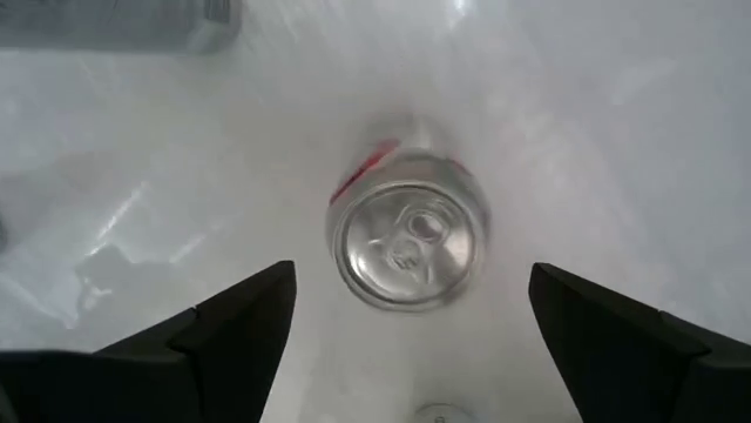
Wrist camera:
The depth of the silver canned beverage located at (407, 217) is 26.5 cm.
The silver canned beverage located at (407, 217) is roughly 11.2 cm across.
